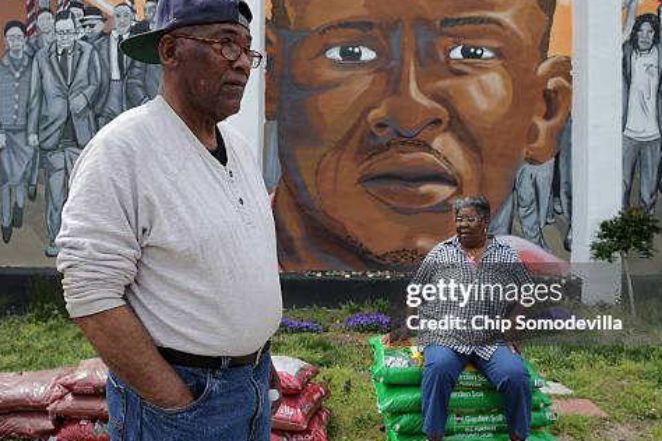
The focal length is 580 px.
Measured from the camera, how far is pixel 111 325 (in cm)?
136

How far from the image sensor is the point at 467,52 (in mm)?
8372

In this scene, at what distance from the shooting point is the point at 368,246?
8.43 metres

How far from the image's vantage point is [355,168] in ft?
27.7

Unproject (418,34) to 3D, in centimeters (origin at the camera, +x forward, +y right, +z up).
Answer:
(834, 125, 267)

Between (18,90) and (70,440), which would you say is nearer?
(70,440)

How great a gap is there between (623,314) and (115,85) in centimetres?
767

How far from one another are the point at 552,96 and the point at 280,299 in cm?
768

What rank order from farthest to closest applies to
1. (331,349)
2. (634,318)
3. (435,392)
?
(634,318) > (331,349) > (435,392)

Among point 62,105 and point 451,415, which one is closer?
point 451,415

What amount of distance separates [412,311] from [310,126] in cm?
465

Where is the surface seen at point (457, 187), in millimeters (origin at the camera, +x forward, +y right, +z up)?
(8421, 1810, 473)

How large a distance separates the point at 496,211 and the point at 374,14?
3.33 meters

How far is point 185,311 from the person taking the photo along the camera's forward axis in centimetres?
146

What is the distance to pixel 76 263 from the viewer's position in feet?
4.40

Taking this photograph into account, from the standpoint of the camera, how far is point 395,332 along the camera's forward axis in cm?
437

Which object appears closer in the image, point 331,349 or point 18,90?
point 331,349

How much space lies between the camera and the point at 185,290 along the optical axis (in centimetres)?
145

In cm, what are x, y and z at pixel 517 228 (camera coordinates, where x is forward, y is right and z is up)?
(845, 267, -11)

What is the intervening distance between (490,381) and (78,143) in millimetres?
6850

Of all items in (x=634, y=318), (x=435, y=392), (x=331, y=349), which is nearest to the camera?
(x=435, y=392)

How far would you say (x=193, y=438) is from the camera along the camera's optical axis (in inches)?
57.6

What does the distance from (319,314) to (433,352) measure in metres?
4.00
